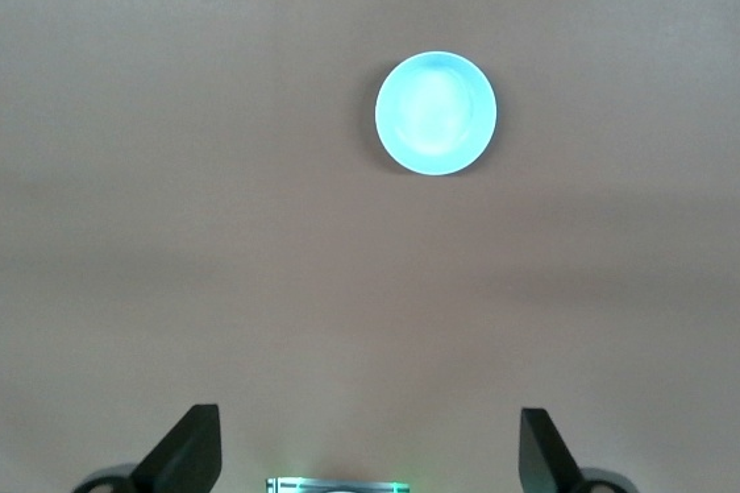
Find: distance between gripper tips and the blue bowl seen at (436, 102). Roughly is fine.

425 mm away.

